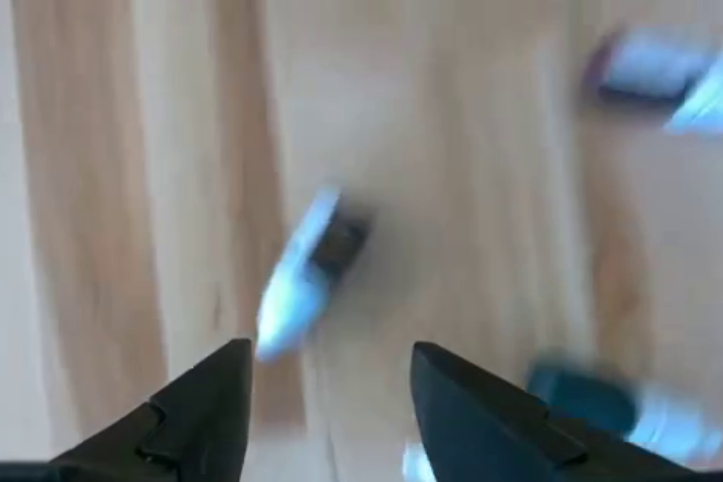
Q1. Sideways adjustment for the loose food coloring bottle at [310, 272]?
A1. left: 0.006m

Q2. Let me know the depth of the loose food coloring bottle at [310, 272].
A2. approximately 0.142m

